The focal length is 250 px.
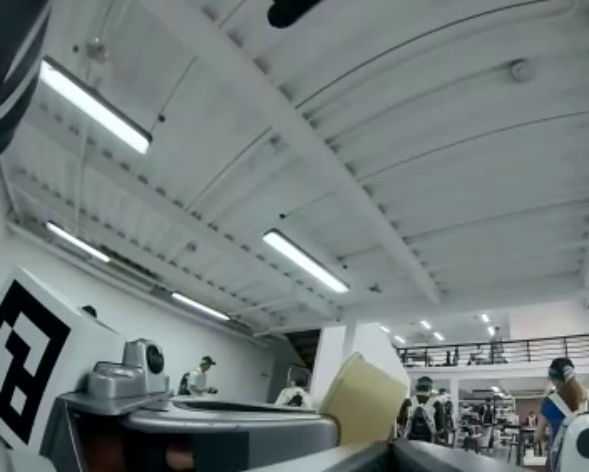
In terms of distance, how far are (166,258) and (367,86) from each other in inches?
170.57

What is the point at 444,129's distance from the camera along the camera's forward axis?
162.5cm

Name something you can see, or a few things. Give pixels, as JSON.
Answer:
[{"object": "container", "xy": [362, 387]}]

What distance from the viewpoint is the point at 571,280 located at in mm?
1842

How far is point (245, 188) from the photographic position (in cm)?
280.9

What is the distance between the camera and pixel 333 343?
4379 millimetres

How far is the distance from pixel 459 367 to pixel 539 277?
2.96 metres

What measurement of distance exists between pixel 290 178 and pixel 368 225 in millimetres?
864

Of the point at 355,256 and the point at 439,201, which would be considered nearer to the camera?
the point at 439,201

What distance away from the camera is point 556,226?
1.64 metres

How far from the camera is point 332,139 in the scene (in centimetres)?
206.5

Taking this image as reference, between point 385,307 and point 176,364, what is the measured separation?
14.735ft

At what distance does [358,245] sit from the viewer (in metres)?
2.96

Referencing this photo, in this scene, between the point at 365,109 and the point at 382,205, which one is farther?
the point at 382,205

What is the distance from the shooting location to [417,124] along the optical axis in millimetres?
1694

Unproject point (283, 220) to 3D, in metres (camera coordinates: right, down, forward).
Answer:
(-0.122, -0.178, 3.023)

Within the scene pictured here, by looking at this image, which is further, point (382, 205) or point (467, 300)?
point (467, 300)

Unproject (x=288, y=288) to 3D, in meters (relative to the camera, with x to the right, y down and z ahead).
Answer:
(-0.113, 0.828, 4.133)
